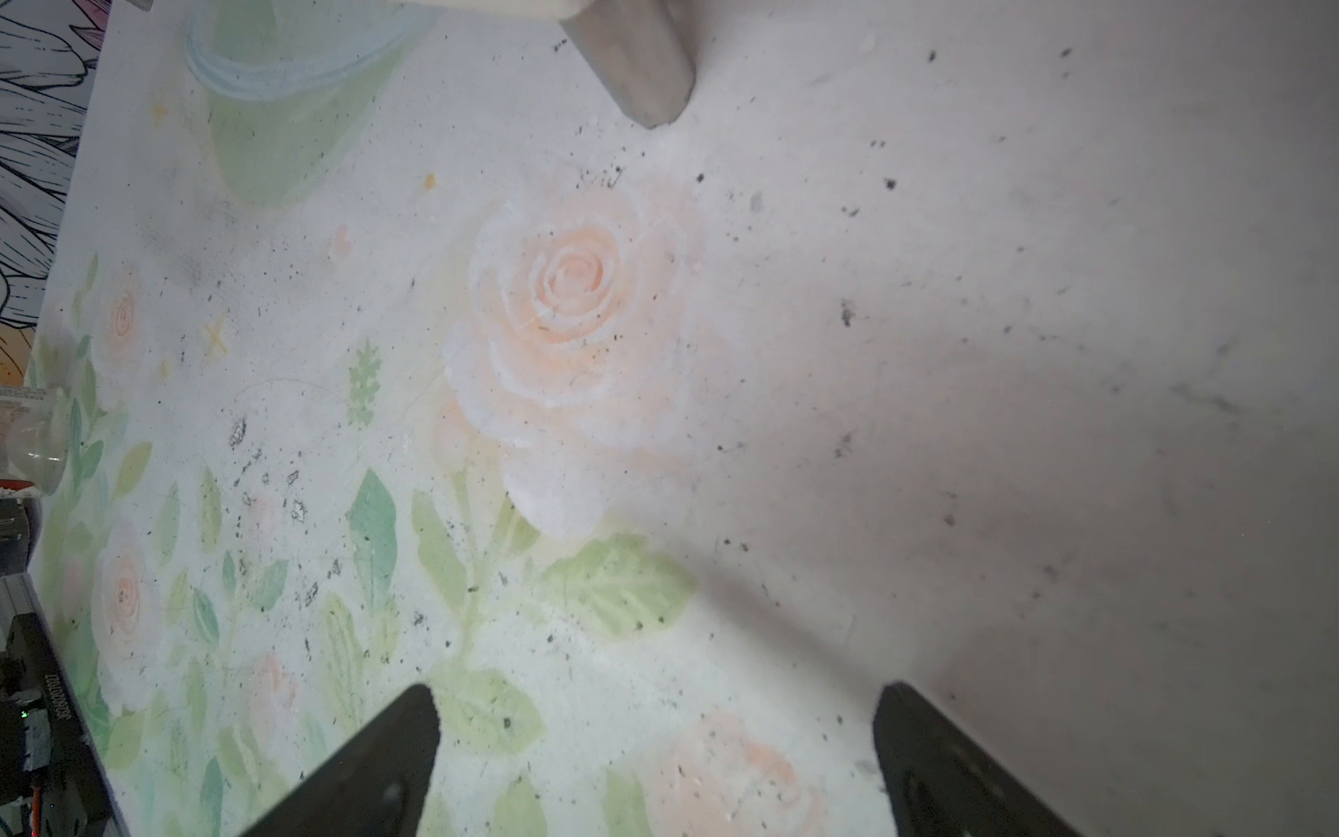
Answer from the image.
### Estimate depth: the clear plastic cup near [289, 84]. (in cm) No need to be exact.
24 centimeters

